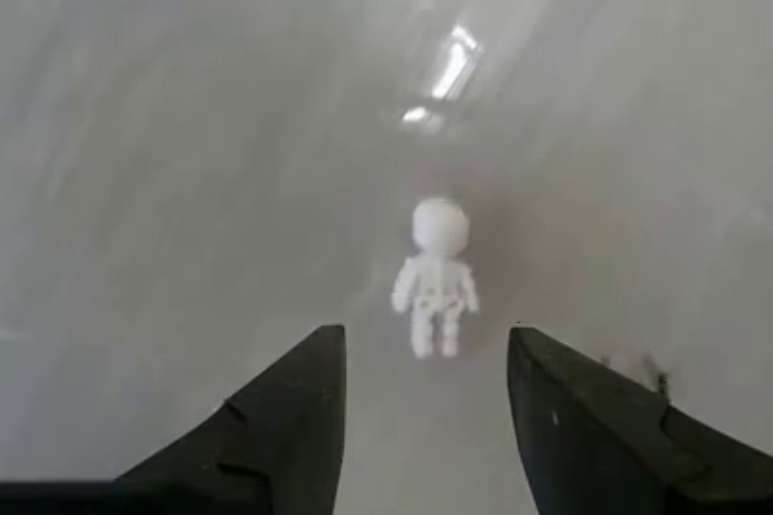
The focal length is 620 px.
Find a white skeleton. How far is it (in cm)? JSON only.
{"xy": [433, 290], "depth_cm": 14.3}
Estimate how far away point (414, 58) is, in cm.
13.2
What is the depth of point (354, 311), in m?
0.144
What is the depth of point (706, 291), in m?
0.154
